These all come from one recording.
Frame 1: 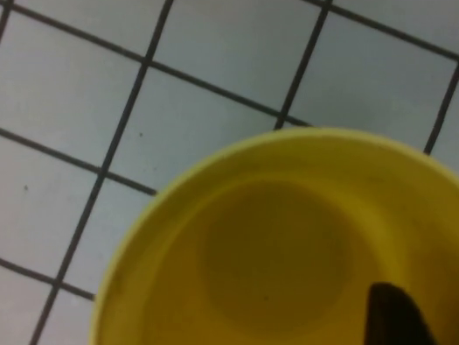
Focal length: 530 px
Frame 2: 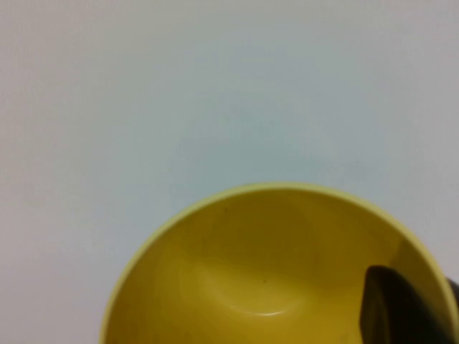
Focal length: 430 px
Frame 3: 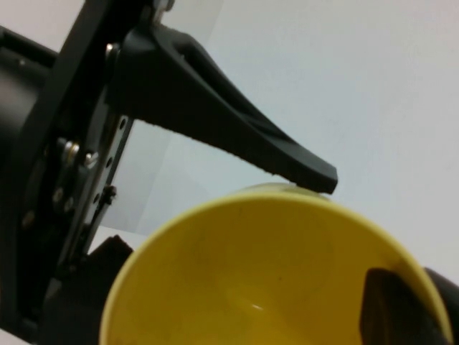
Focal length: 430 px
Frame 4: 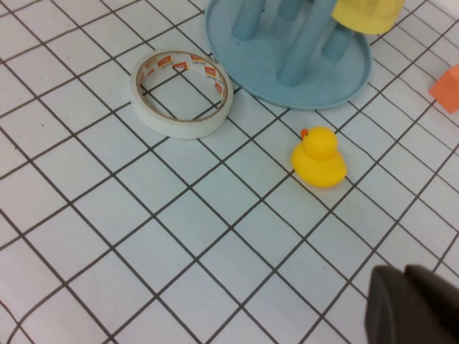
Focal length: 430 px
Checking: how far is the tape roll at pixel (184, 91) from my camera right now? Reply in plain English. The depth is 40.1cm.
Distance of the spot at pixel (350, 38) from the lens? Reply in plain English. Its depth is about 44.0cm.
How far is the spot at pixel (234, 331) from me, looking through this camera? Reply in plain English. Looks like 30.6cm.
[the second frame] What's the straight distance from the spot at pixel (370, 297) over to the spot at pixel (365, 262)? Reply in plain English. Around 3.4cm.
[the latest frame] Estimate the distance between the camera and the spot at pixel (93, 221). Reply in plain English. I'd estimate 32.2cm.
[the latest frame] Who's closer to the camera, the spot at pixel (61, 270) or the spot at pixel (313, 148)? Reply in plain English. Closer: the spot at pixel (61, 270)
